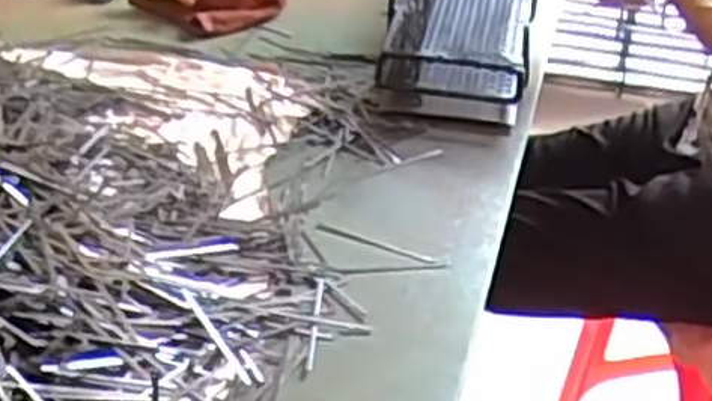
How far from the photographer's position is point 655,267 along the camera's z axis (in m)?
0.963

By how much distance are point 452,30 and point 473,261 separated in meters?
0.508

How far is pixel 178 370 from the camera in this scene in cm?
65.8

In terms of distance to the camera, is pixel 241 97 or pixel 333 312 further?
pixel 241 97

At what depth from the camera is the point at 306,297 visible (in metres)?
0.748

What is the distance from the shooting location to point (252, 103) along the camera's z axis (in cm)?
104.7

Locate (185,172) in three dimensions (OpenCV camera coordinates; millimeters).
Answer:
(-161, -26, 896)

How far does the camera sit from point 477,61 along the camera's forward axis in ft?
3.238

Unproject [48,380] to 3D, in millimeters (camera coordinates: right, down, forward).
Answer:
(-195, 114, 606)

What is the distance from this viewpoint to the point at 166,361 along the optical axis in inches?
26.11

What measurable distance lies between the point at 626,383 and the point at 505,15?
586 mm

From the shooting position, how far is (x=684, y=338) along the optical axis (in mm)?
1037

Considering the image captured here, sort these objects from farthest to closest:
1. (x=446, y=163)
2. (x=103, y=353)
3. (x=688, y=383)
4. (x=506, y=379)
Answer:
(x=506, y=379), (x=688, y=383), (x=446, y=163), (x=103, y=353)

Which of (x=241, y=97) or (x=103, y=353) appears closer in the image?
(x=103, y=353)

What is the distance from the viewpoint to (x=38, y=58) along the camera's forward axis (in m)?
1.084

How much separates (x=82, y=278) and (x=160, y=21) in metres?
0.647

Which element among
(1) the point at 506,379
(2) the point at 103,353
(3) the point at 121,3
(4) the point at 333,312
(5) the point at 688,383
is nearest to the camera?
(2) the point at 103,353

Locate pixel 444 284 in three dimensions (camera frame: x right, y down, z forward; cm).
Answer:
(7.2, 6.8, 77.5)

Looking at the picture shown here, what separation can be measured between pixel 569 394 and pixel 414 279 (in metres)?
0.746

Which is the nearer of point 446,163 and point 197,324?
point 197,324

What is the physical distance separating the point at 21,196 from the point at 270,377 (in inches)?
8.96

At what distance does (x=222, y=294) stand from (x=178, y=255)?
5.3 centimetres

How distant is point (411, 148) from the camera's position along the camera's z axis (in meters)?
0.972
